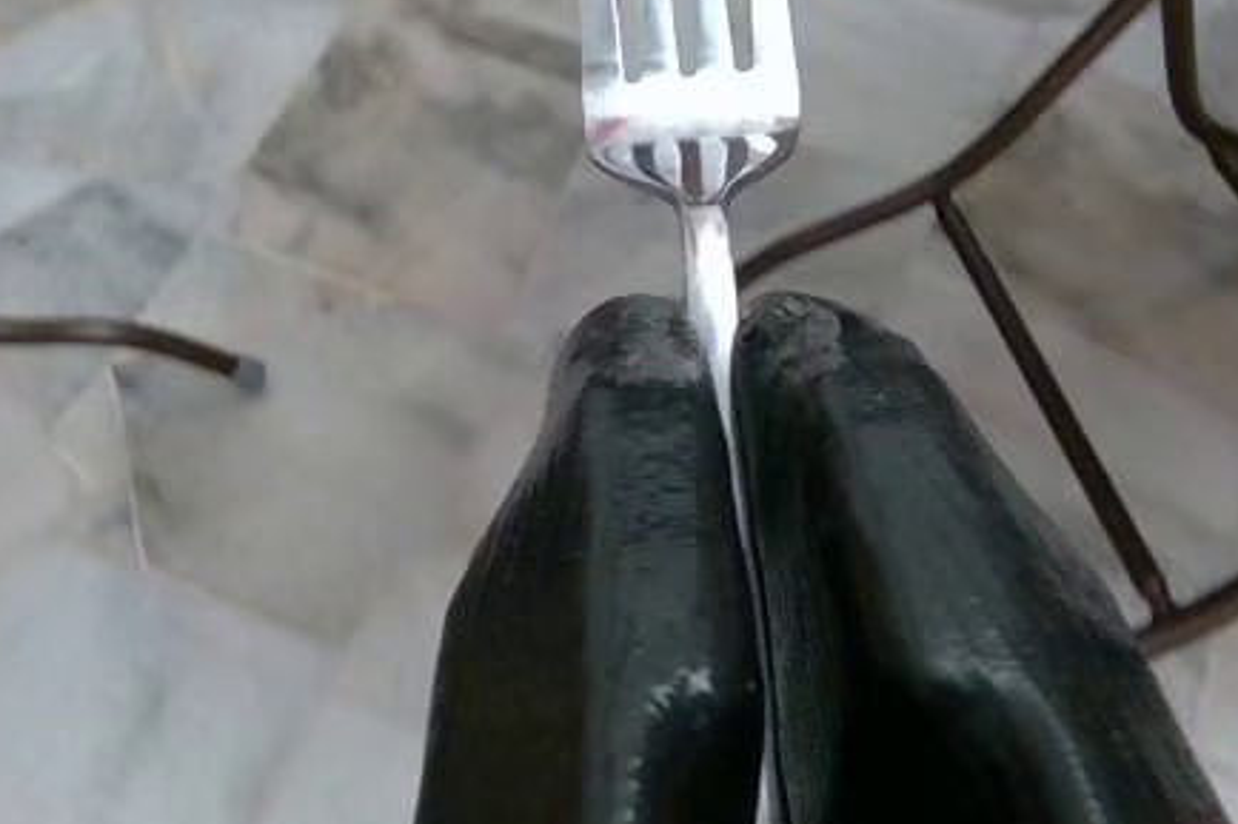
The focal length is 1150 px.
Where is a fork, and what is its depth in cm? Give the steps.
Position in the image: (691, 135)
Endpoints: (586, 116), (797, 109)
Apparent size = √((797 − 586)² + (116 − 109)²) = 211 px
Real size ≈ 2.1 cm
Depth = focal length × real size ÷ apparent size = 1150 × 2.1 ÷ 211 = 11.4 cm
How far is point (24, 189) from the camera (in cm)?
114.1
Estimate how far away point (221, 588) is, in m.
0.869
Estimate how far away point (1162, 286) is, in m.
1.034
